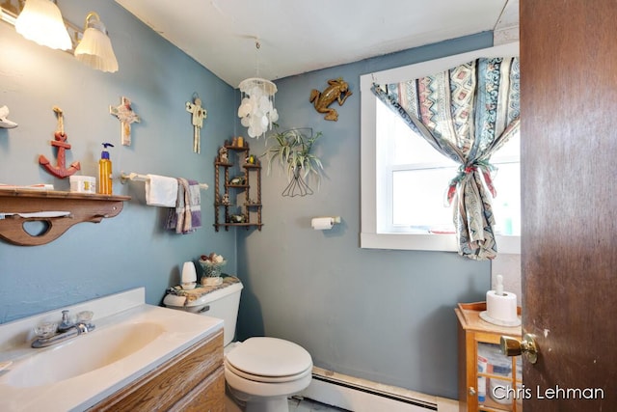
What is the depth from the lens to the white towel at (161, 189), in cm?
121.2
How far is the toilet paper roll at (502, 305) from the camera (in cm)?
115.0
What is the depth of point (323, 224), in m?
1.582
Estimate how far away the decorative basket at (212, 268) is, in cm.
147.5
